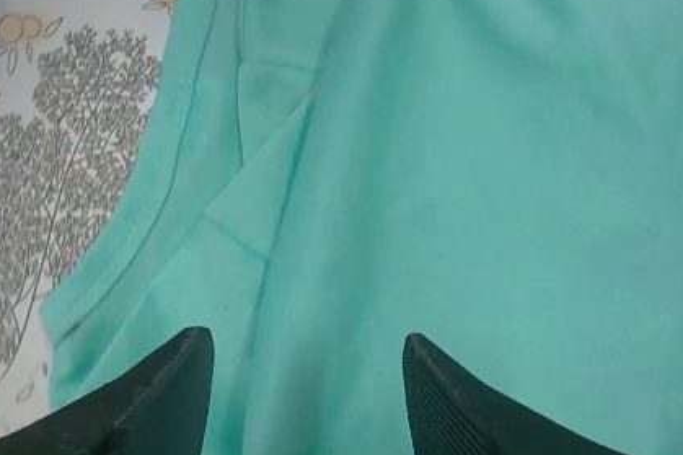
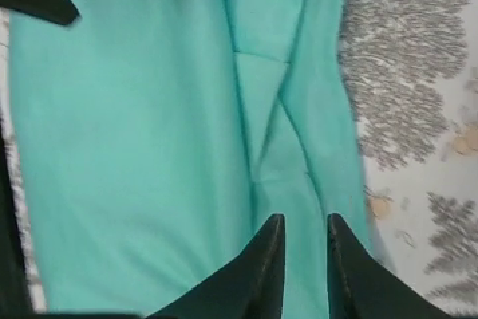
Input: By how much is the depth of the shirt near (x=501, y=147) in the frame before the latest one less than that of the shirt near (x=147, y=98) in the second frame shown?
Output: 7.9 centimetres.
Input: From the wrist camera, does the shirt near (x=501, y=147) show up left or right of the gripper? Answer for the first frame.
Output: Right.
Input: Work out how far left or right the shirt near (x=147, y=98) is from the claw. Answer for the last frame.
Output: Left 9.0 centimetres.
